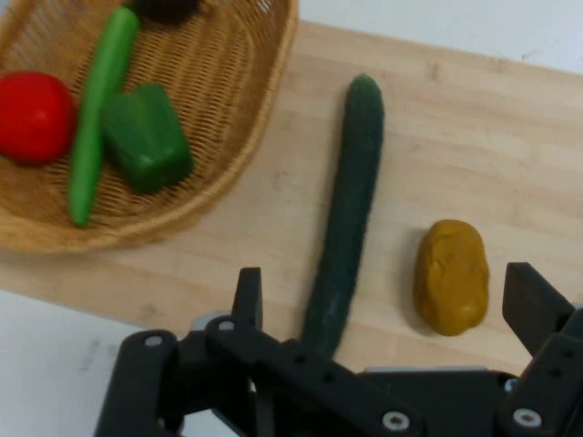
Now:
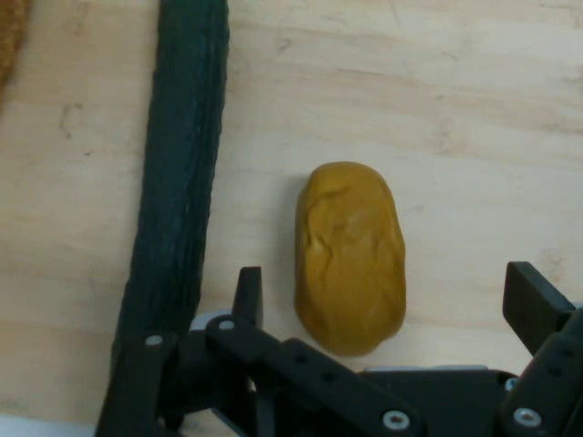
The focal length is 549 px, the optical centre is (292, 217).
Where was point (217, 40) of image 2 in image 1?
[378, 142]
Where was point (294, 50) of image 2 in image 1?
[420, 152]
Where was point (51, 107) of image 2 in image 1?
[269, 172]
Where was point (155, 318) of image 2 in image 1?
[335, 296]
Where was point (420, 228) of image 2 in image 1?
[497, 270]
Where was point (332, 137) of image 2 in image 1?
[442, 207]
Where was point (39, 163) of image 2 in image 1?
[261, 204]
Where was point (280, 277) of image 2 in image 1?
[404, 289]
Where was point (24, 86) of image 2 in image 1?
[254, 158]
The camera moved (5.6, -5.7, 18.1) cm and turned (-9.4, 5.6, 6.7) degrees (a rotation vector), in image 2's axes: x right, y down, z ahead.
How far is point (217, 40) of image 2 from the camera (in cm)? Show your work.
Same point in image 1: (378, 142)
Lens distortion: small
Corrected for the turn = (378, 142) rotated by (9.4, -5.6, -6.7) degrees = (311, 42)
Parallax in x = 311 − 217 = 94 px
Pixels from centre = 311 − 292 = 19 px
Depth = (focal length × move right − pixels from centre × move ahead) ÷ parallax = (549 × 5.6 − 19 × 18.1) ÷ 94 = (3074.4 − 343.9) ÷ 94 = 2730.5 ÷ 94 = 29.0 cm
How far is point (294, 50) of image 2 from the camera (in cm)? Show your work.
Same point in image 1: (420, 152)
Lens distortion: small
Corrected for the turn = (420, 152) rotated by (9.4, -5.6, -6.7) degrees = (354, 48)
Parallax in x = 354 − 294 = 60 px
Pixels from centre = 354 − 292 = 62 px
Depth = (focal length × move right − pixels from centre × move ahead) ÷ parallax = (549 × 5.6 − 62 × 18.1) ÷ 60 = (3074.4 − 1122.2) ÷ 60 = 1952.2 ÷ 60 = 32.5 cm
